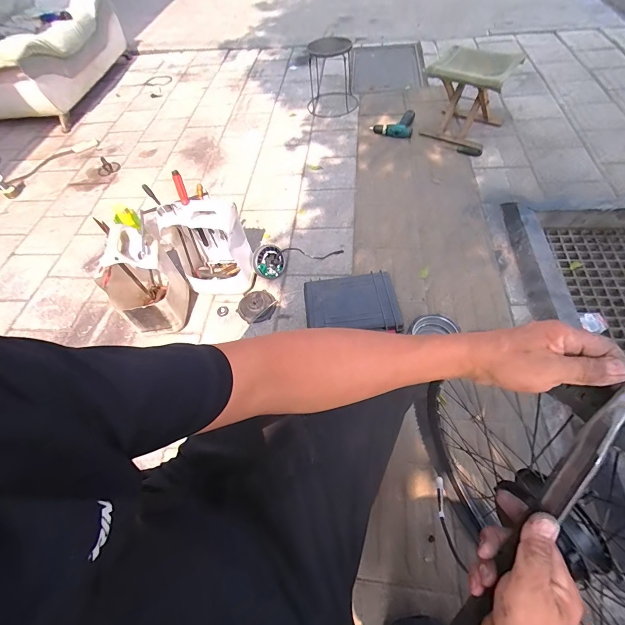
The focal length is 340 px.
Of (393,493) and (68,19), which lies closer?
(393,493)

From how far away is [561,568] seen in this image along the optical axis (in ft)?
1.022

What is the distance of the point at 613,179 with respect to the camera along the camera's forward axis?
130.3 cm

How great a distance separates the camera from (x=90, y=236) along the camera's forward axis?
1.423 metres

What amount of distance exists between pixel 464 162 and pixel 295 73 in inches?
49.70

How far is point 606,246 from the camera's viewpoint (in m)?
1.181

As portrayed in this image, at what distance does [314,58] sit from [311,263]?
4.103 feet

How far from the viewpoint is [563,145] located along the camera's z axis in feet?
4.710

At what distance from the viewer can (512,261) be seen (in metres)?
1.148

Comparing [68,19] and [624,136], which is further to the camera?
[68,19]

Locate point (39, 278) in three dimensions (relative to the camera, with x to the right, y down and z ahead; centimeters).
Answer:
(-107.4, -13.2, 132.7)

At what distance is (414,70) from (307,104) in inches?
27.11

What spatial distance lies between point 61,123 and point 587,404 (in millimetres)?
2594

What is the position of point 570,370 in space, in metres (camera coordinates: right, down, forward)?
(0.240, 0.054, 0.313)

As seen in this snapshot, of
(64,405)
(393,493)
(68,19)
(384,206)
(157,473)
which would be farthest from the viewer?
(68,19)

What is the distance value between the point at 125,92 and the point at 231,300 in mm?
1763

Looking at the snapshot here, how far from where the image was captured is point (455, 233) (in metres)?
1.274

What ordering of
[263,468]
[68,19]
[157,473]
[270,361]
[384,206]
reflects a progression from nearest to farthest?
[270,361], [263,468], [157,473], [384,206], [68,19]

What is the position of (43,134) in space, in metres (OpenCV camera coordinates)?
(-1.524, -1.010, 1.910)

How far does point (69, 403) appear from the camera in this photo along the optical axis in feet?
0.721

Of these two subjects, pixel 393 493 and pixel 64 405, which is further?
pixel 393 493

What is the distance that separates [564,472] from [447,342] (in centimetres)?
16.4

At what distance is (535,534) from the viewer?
1.033 feet
